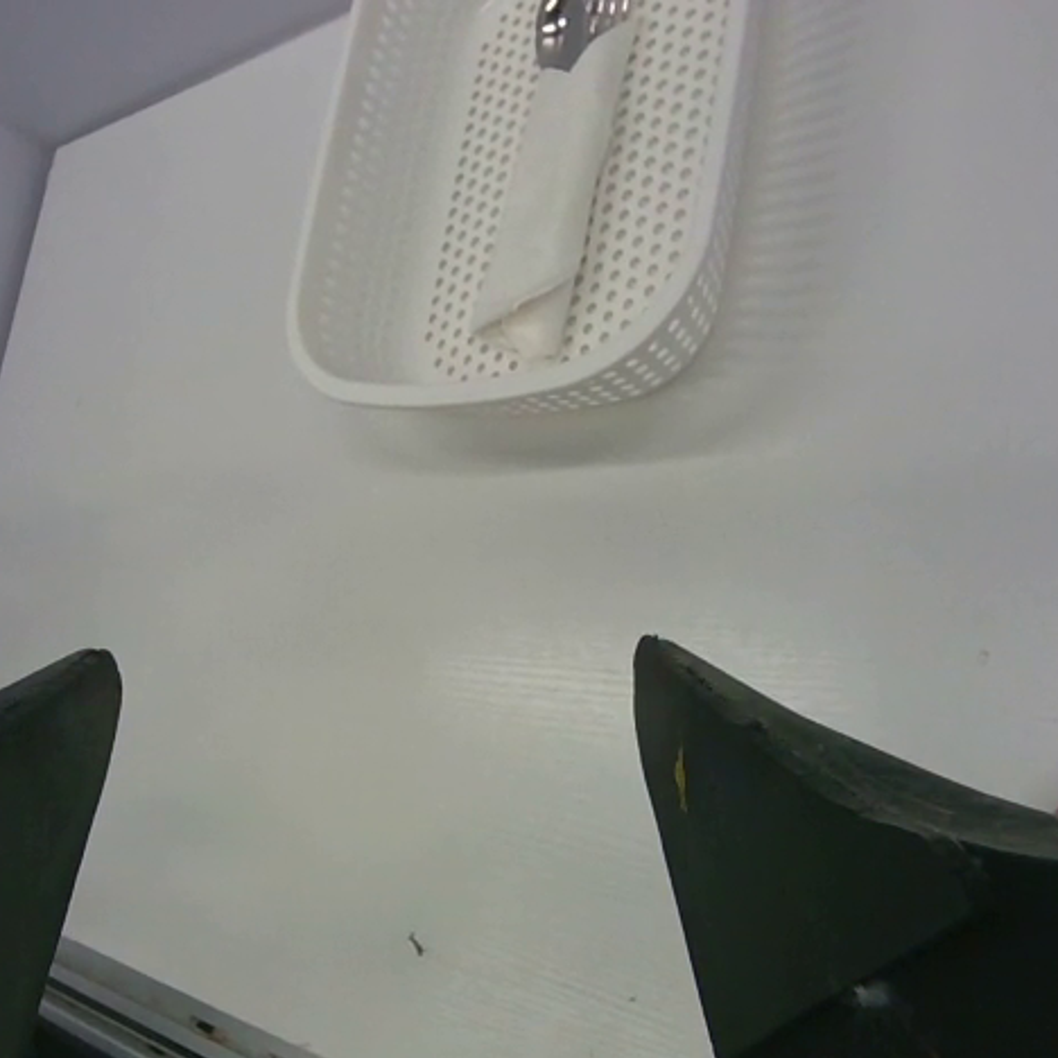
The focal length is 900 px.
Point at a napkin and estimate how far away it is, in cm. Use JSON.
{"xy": [523, 304], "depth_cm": 47.8}
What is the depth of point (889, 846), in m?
0.07
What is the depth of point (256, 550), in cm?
59.5
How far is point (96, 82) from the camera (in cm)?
79.1
